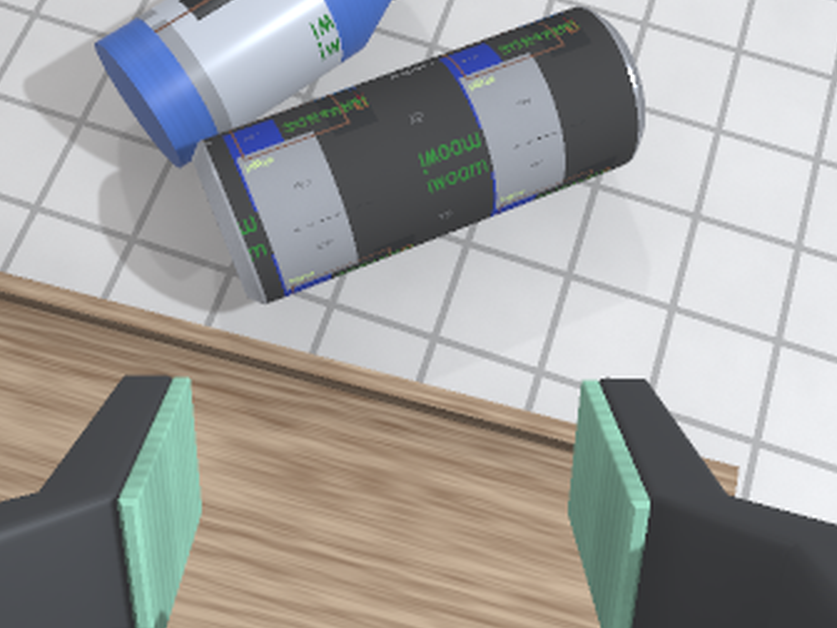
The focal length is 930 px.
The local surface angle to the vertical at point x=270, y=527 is 90°.
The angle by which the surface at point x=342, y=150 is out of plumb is 82°.
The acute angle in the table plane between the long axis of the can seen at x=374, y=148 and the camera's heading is 62°.
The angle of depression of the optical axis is 70°.
